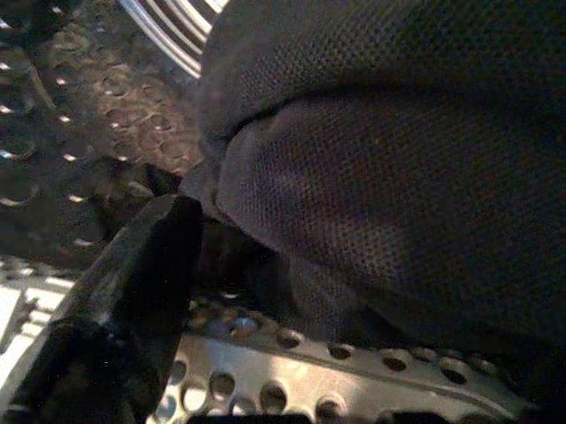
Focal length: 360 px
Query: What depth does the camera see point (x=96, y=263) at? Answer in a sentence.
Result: Point (x=96, y=263) sits about 0.066 metres away.
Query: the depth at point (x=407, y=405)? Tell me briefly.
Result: 0.067 metres, roughly.
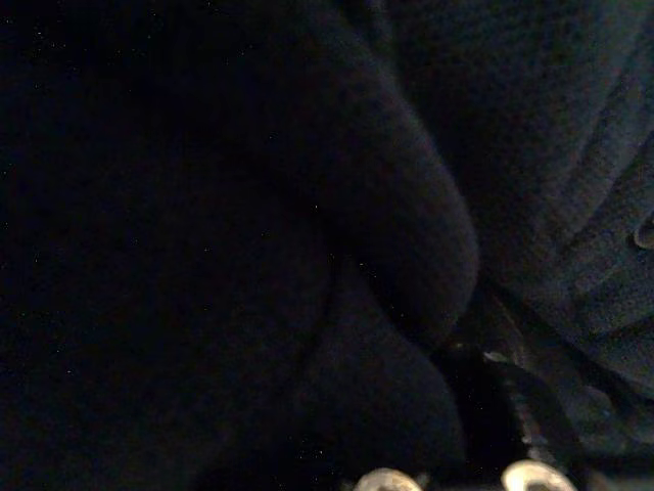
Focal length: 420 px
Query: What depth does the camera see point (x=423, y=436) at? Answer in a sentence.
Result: Point (x=423, y=436) sits about 0.059 metres away.
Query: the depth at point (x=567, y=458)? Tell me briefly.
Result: 0.062 metres, roughly.
